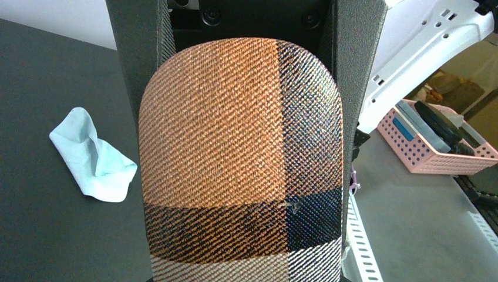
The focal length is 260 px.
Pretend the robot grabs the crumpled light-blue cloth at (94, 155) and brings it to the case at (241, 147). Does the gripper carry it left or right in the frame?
right
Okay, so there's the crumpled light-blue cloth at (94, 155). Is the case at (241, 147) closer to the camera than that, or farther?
closer
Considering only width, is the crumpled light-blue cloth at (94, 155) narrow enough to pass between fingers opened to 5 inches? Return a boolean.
true
